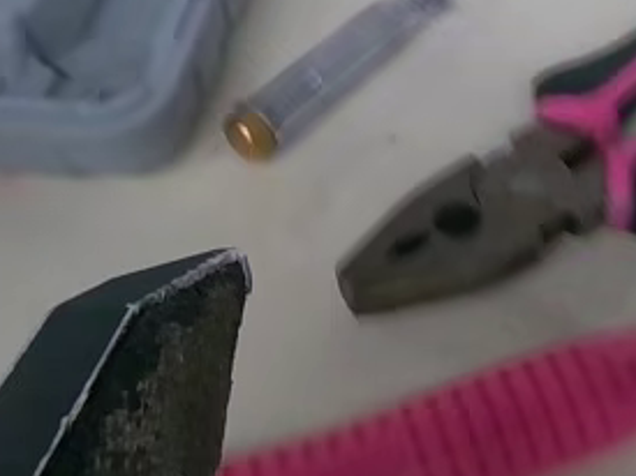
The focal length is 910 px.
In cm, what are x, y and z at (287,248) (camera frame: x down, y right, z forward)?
(0.2, -0.6, 20.3)

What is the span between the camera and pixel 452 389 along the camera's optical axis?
0.166 m

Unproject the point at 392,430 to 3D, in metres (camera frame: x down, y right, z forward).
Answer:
(0.034, 0.013, 0.162)

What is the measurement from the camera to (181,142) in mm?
221

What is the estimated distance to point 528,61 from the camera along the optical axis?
229 millimetres

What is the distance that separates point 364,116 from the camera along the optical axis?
224mm

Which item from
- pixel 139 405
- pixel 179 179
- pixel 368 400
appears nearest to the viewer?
pixel 139 405

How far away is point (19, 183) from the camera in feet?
0.732

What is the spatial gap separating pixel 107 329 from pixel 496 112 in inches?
6.45

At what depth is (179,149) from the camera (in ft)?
0.738

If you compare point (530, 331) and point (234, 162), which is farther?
point (234, 162)

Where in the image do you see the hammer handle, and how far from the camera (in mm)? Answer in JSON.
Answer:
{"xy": [449, 458], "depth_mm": 158}

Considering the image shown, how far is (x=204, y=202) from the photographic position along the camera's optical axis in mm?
214

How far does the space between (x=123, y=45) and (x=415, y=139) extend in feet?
0.249

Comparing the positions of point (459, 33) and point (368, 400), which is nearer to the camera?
point (368, 400)

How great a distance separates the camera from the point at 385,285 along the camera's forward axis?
18.3 centimetres

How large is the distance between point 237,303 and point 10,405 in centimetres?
3.8

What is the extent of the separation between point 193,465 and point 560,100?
14.4cm
